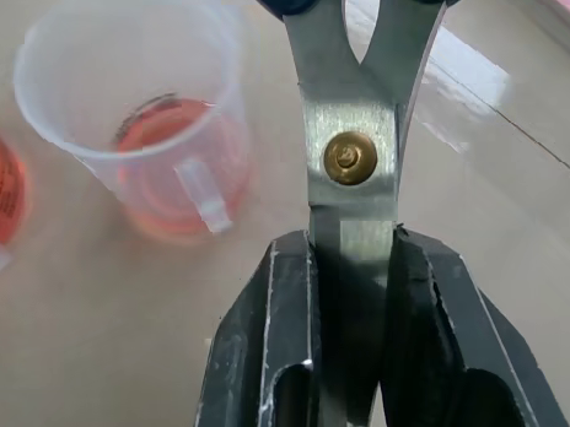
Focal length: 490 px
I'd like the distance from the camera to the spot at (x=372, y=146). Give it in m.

0.081 meters

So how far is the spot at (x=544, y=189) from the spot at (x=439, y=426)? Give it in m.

0.209 meters

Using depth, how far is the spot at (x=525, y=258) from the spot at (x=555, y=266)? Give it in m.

0.014 meters

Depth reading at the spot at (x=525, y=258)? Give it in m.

0.225 meters

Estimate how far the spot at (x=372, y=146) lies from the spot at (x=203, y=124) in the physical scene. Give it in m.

0.101 meters

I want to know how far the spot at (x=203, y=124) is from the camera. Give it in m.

0.170 meters

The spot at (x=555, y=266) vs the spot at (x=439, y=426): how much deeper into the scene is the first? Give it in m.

0.159 meters

